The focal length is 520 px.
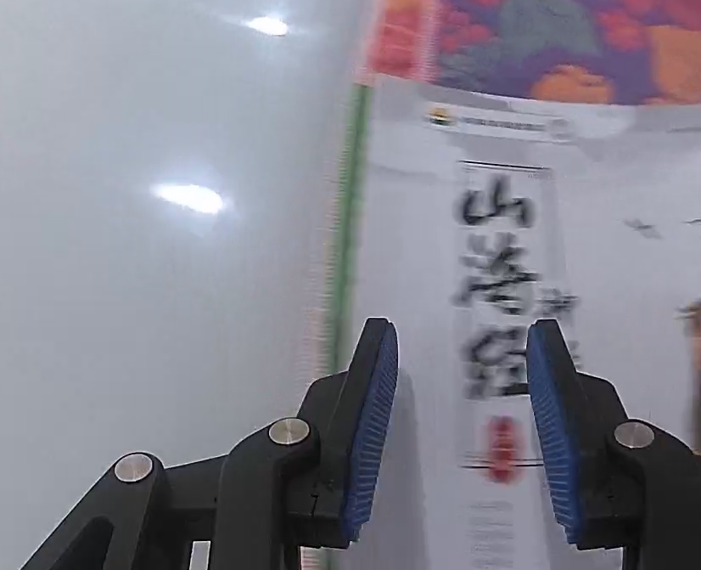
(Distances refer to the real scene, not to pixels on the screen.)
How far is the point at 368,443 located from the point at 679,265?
135mm

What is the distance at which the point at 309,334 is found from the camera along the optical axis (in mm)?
159

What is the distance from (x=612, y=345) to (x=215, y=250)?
130 millimetres

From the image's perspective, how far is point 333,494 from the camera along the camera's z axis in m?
0.074

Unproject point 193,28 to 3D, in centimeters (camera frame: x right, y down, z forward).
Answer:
(-7.5, -10.9, 20.5)

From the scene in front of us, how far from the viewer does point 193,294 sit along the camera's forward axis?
0.163 m

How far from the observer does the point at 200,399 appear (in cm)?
15.1

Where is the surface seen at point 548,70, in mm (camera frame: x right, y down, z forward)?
(81, -89, 192)

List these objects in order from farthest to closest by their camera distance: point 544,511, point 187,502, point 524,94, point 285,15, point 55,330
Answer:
point 285,15
point 524,94
point 55,330
point 544,511
point 187,502

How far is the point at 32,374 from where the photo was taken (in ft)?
0.492

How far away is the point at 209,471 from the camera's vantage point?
0.260ft

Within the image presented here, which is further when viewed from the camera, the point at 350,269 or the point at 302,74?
the point at 302,74

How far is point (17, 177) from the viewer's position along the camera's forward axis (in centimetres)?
17.5

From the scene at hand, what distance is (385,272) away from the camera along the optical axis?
15.6 cm

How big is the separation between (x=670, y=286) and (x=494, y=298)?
66 millimetres

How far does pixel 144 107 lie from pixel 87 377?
10.5 centimetres

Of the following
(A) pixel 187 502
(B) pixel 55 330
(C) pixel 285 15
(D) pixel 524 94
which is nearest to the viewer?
(A) pixel 187 502

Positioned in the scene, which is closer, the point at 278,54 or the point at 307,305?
the point at 307,305

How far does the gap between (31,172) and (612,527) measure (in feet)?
0.699

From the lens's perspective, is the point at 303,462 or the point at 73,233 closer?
the point at 303,462

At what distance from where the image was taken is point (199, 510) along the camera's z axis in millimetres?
73

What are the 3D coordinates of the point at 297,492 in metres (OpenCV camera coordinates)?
(-0.009, 0.032, 0.075)

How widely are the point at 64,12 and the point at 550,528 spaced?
29.4 cm
